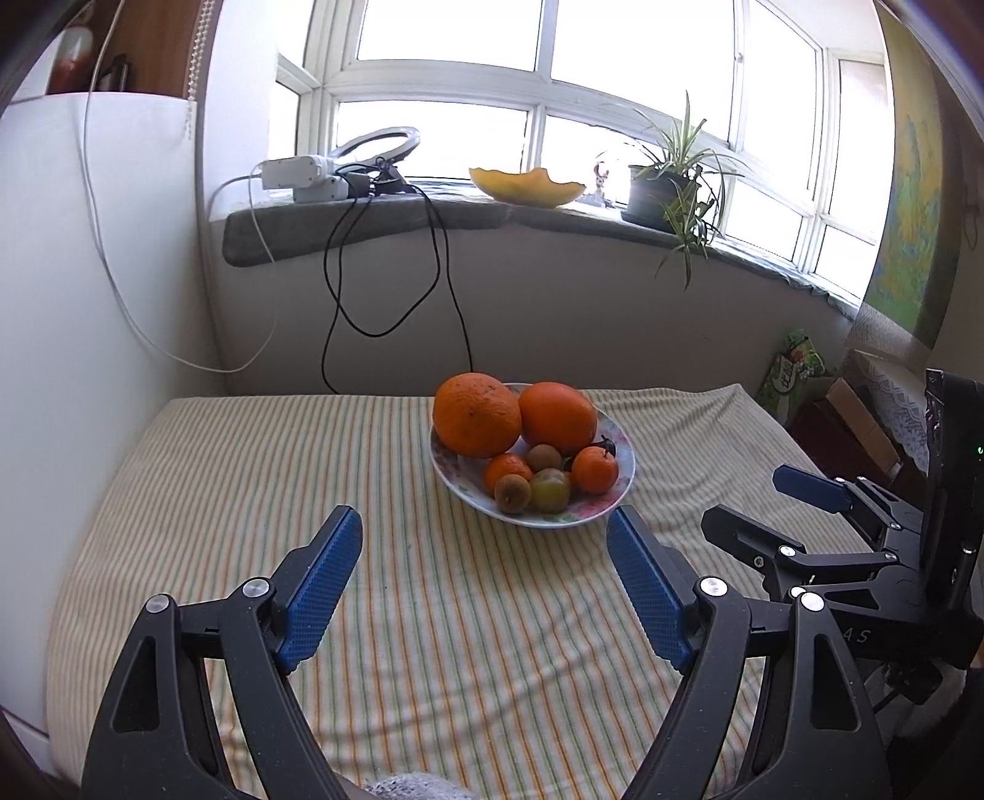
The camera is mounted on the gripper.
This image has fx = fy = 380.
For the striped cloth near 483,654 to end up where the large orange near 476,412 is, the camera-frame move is 0.01 metres left, 0.15 metres up and 0.09 metres forward.
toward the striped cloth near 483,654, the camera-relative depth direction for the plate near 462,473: closer
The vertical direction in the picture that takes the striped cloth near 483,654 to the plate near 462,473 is up.
